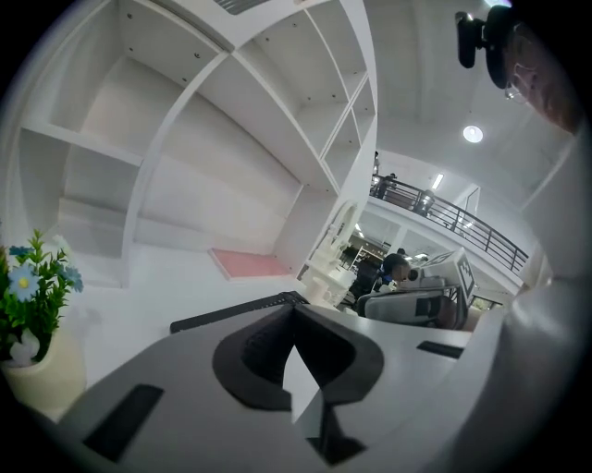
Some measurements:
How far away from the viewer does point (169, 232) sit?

The depth at point (169, 232) is 15 inches.

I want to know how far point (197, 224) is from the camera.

Point (197, 224) lies at roughly 18 inches from the camera.

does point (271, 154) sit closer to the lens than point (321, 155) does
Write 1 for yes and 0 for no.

0

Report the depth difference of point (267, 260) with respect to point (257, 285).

The offset in depth of point (267, 260) relative to point (257, 285) is 10 inches.

